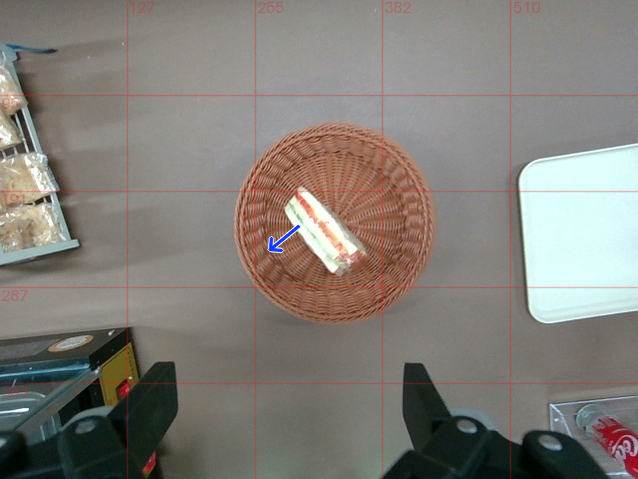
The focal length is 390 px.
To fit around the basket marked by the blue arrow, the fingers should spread 289 millimeters.
